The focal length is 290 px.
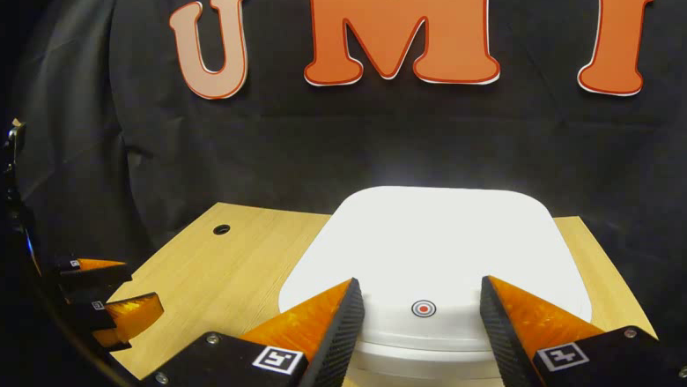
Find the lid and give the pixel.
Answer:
(436,236)

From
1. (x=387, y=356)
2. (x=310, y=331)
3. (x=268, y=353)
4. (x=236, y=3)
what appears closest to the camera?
(x=268, y=353)

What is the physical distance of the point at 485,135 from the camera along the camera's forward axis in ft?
1.505

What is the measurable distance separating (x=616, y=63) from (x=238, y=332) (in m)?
0.879

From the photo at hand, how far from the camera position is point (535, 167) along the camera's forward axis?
471 millimetres

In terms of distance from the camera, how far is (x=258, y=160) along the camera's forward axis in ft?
2.303

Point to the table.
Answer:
(220, 263)

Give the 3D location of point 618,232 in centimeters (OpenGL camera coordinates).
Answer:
(70.9, -15.0, -47.5)

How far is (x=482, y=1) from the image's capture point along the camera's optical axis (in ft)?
0.962

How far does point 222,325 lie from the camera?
0.454 meters

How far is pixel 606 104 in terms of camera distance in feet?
1.052

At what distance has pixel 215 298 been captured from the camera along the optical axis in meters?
0.522

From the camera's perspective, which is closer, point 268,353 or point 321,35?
point 268,353

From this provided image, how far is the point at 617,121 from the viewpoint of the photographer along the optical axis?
32.9cm

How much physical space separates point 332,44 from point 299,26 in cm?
7.9

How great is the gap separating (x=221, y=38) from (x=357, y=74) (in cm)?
33.8

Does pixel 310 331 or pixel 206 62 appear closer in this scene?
pixel 310 331

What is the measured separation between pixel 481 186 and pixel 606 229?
41.3cm

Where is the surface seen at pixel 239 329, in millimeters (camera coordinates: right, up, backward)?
(-214, -287, -446)
